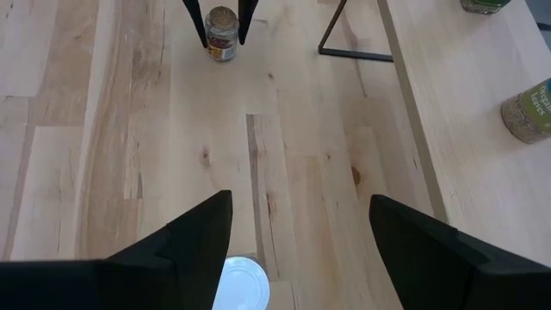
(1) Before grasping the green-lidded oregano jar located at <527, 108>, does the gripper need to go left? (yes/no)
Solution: No
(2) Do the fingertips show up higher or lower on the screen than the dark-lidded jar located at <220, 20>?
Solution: The fingertips are lower in the frame.
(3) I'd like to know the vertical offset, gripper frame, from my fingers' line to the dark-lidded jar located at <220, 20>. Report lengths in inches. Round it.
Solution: Just 4 in up.
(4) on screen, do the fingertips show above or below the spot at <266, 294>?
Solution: The fingertips appear above the spot at <266, 294> in the picture.
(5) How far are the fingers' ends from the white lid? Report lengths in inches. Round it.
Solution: The fingertips are 4 in from the white lid.
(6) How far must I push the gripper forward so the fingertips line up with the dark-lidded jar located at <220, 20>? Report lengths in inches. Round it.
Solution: About 10 in.
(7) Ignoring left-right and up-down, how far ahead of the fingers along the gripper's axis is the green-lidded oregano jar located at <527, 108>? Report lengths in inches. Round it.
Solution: 5 in more.
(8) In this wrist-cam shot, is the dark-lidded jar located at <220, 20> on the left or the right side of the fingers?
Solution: I'd say left.
